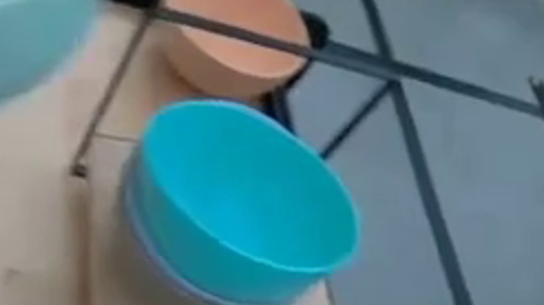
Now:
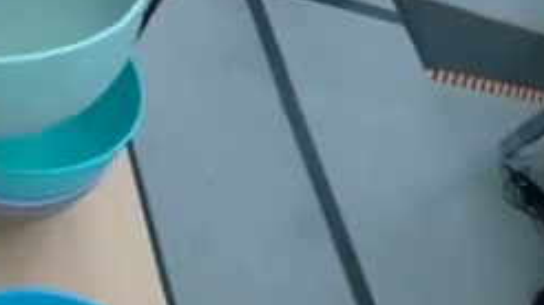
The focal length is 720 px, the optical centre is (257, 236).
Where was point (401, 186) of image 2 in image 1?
[537, 284]
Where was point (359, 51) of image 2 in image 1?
[498, 144]
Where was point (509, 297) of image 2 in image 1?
out of view
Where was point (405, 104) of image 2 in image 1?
out of view
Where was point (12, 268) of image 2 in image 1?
out of view
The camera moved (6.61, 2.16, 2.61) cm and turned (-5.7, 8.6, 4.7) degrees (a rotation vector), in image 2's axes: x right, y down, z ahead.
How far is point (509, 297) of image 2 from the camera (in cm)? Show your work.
Same point in image 1: out of view, so can't triangulate
Depth by eye ≈ 233.0 cm
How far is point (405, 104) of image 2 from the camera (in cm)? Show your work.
Same point in image 1: out of view, so can't triangulate
Depth by eye ≈ 254.5 cm
